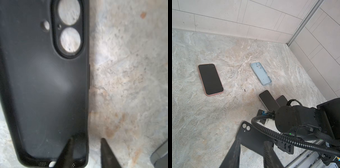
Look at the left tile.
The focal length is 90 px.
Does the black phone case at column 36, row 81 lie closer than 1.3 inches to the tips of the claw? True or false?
False
